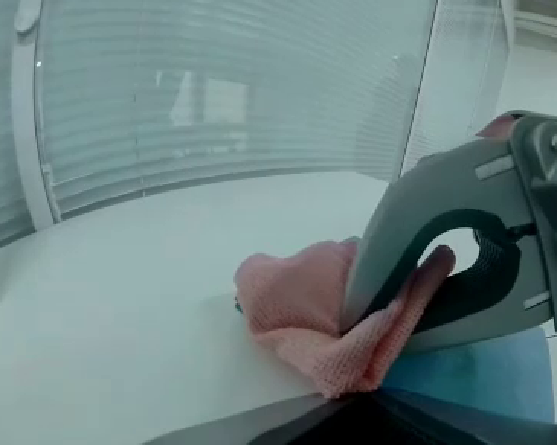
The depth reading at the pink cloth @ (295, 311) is 11.8 cm.
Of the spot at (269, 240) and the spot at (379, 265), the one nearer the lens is the spot at (379, 265).
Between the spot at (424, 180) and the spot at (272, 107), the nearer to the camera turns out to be the spot at (424, 180).
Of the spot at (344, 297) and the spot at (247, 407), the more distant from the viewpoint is the spot at (344, 297).
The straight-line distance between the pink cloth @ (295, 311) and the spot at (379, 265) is 5.1 cm.
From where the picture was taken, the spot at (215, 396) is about 9.5 cm away.
